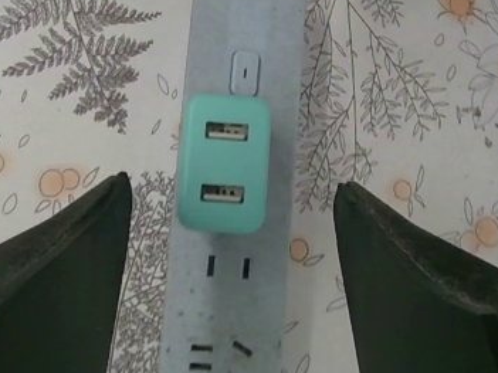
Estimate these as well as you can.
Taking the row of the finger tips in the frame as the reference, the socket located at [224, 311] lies below it.
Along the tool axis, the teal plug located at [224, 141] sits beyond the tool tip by 1.8 cm.
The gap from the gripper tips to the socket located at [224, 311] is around 7.0 cm.
